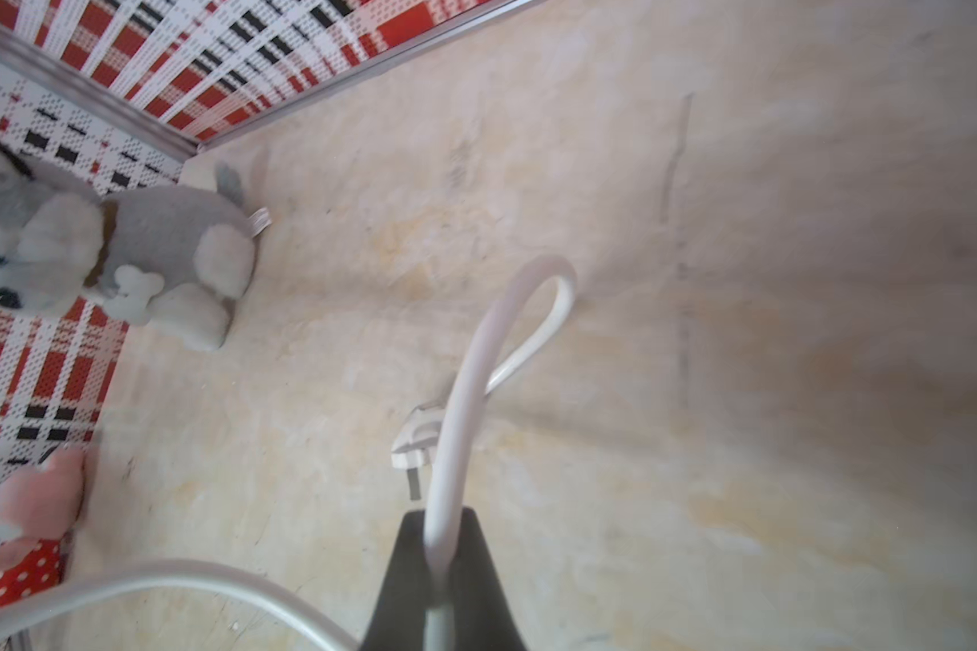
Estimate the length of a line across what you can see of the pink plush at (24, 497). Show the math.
Physical size ≈ 9.3 cm
Edge pixels: (11, 475), (49, 539)
Apparent size = √((49 - 11)² + (539 - 475)²) = 74 px
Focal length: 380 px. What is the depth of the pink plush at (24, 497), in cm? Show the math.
Distance from the camera = focal length × physical size / apparent size = 380 × 9.3 / 74 = 47.8 cm
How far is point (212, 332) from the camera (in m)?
0.404
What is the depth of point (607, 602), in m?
0.162
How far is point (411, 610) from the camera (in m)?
0.064
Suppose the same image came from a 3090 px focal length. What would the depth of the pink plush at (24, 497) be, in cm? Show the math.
Distance from the camera = focal length × physical size / apparent size = 3090 × 9.3 / 74 = 388.3 cm
